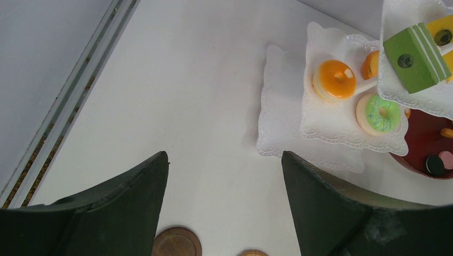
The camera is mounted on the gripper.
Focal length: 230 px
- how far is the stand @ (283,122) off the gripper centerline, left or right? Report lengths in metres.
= 0.120 to the right
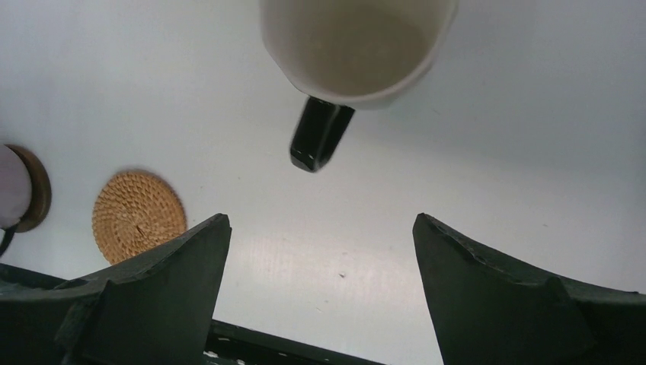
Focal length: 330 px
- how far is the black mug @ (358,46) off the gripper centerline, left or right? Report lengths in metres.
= 0.025 to the right
